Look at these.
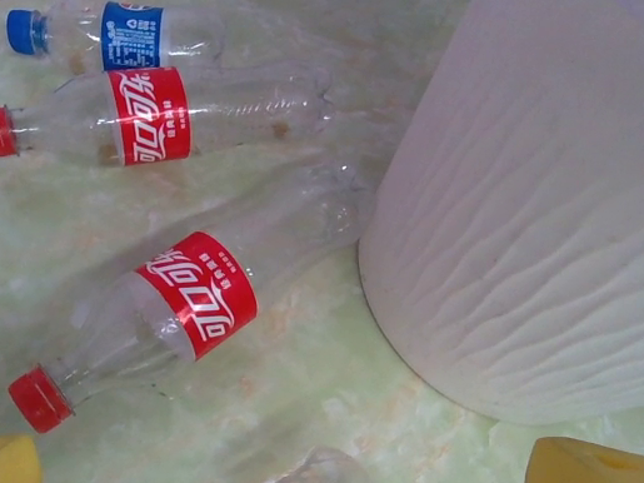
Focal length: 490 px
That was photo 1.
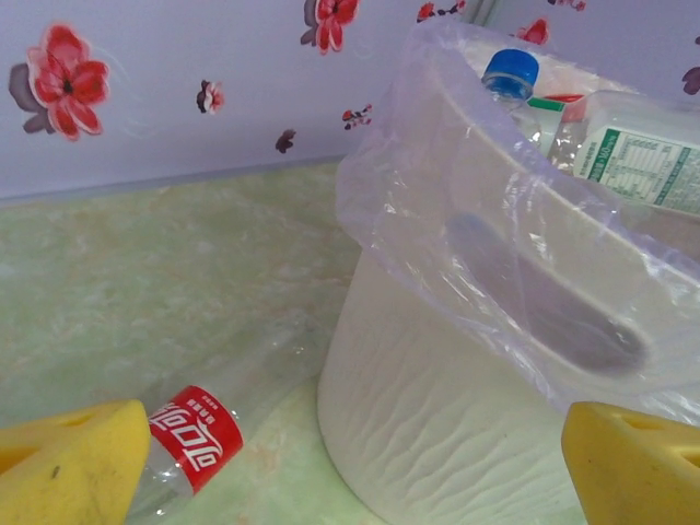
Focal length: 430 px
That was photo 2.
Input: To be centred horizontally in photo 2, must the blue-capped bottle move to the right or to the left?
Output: left
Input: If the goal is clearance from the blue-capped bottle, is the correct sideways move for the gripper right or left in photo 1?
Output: right
